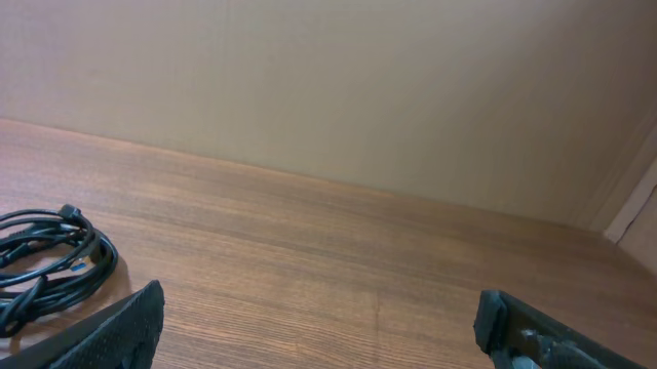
Question: Kindly provide the distance between the spot at pixel (166, 247) and the spot at pixel (69, 265). Use inches. Answer in JSON.
Answer: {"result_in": 3.8}

Question: camera-to-spot at pixel (625, 86) minus camera-to-spot at pixel (204, 259)? Use inches. Answer in JSON.
Answer: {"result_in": 6.9}

Question: Guess how far the spot at pixel (425, 66) is from the lens. Use inches. Answer in JSON.
Answer: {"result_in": 21.7}

Question: More than 7.9 inches between the camera and the spot at pixel (69, 265)? Answer in JSON.
Answer: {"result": true}

Question: Please report the distance between the lens and the spot at pixel (166, 247). Use inches. Answer in JSON.
Answer: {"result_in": 15.0}

Question: How far is the spot at pixel (425, 66) from the spot at pixel (204, 259)? Use inches. Answer in JSON.
Answer: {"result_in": 17.7}

Question: So which is further, the spot at pixel (454, 189) or the spot at pixel (420, 320)? Answer in JSON.
Answer: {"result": "spot at pixel (454, 189)"}

Question: Next, the distance between the spot at pixel (420, 320) and the spot at pixel (454, 189). Use inches. Answer in JSON.
Answer: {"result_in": 13.7}

